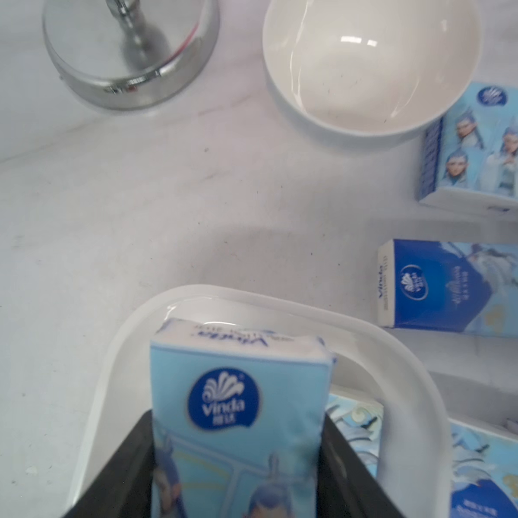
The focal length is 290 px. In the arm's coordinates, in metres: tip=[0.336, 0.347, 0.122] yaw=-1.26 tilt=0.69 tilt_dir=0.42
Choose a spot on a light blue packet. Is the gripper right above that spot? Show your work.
Light blue packet: at (235, 371)
Where the gripper would land: (237, 424)
Error right in the picture ≈ 0.002 m
Error up in the picture ≈ 0.018 m
Picture right, in the arm's axes = (cos(yaw), sin(yaw)) = (cos(-1.26), sin(-1.26)) = (0.306, -0.952)
Picture up, in the arm's axes = (-sin(yaw), cos(yaw)) = (0.952, 0.306)
Move = error right × picture right + error up × picture up = 0.002 × (0.306, -0.952) + 0.018 × (0.952, 0.306) = (0.018, 0.004) m
Goal = tip + move = (0.336, 0.347) + (0.018, 0.004) = (0.354, 0.351) m
Length of the move = √(0.018² + 0.004²) = 0.018 m
Lined up (within 0.02 m)? 0.018 < 0.02, so yes
